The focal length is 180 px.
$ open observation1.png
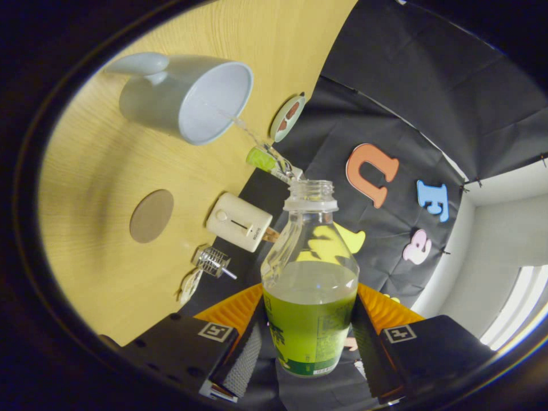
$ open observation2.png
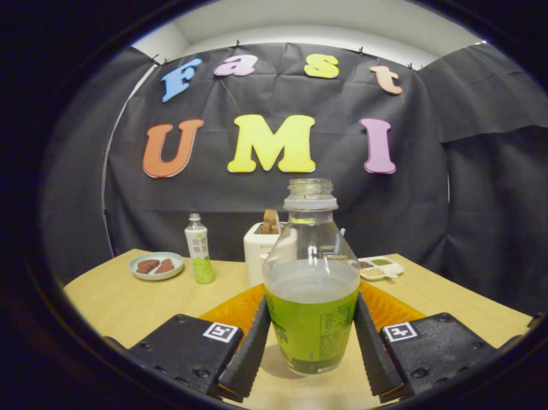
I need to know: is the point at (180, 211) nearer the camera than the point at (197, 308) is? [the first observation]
Yep.
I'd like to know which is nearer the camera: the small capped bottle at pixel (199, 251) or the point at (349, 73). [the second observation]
Between the point at (349, 73) and the small capped bottle at pixel (199, 251), the nearer to the camera turns out to be the small capped bottle at pixel (199, 251).
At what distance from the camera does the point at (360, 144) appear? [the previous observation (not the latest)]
The distance between the lens and the point at (360, 144) is 78.1 cm.
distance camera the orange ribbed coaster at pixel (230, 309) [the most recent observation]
The camera is separated from the orange ribbed coaster at pixel (230, 309) by 9.8 cm.
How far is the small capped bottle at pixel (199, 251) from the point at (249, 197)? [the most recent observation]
The 3D distance between the small capped bottle at pixel (199, 251) and the point at (249, 197) comes to 31.5 cm.
